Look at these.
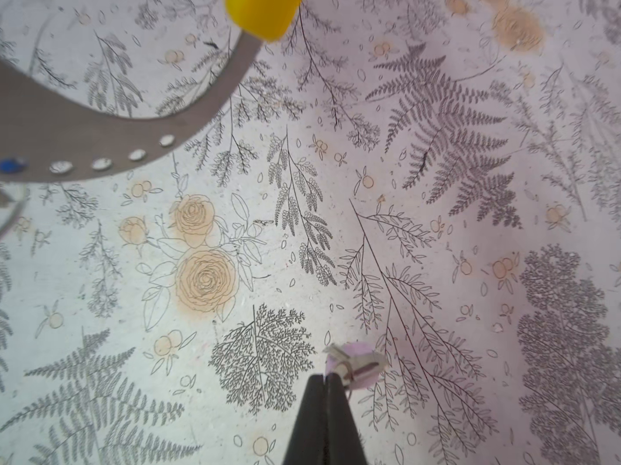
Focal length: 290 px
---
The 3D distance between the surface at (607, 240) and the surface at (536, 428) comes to 13.7 cm.
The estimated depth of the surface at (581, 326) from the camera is 19.4 cm.
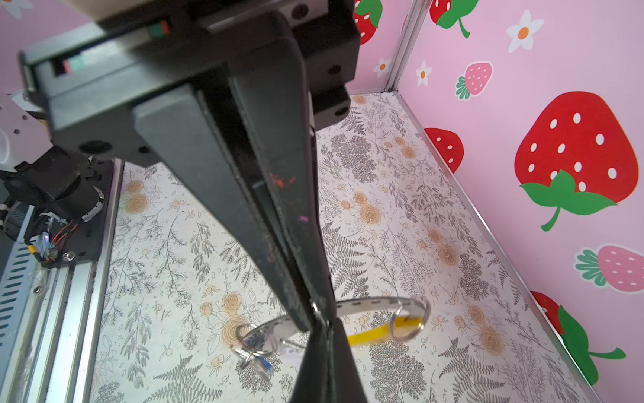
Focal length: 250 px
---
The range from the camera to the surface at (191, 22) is 6.8 cm.
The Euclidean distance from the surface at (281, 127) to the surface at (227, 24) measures 3.1 cm.
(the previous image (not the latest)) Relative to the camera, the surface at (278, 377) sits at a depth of 18.5 cm.
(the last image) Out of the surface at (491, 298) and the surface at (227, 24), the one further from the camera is the surface at (491, 298).
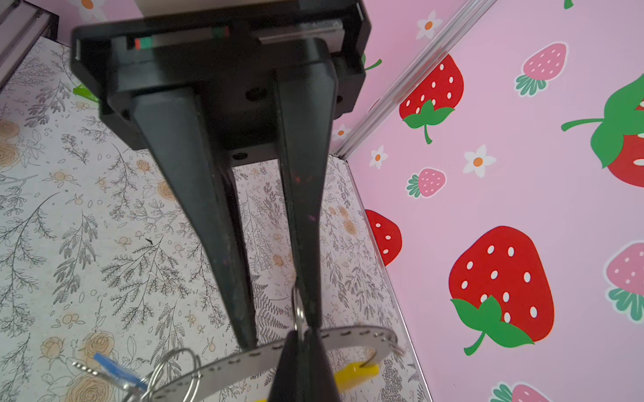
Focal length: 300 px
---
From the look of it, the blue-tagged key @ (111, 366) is 30.5 cm from the camera.
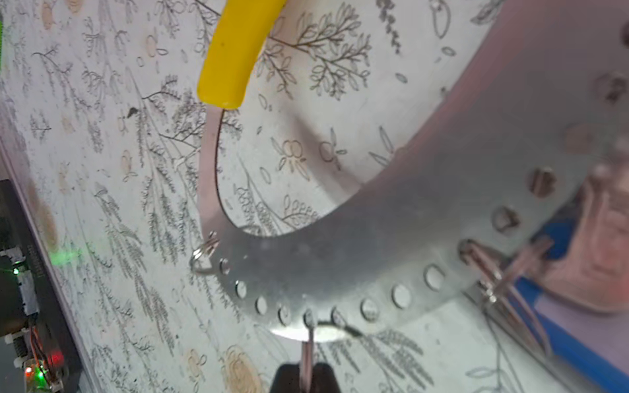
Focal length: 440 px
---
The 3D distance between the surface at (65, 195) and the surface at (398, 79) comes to 28.8 cm.
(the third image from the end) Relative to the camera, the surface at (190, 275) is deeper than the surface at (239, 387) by 6.7 cm.
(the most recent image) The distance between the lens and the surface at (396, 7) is 10.4 cm.
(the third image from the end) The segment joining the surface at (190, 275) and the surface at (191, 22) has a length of 43.4 cm.
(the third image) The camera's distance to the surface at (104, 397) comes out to 29.4 cm.
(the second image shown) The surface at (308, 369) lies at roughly 7.0 cm from the camera.
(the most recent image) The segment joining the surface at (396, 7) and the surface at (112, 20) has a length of 16.6 cm.
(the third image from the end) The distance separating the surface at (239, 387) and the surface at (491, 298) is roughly 45.5 cm.
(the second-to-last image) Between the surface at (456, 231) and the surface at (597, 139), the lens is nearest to the surface at (597, 139).
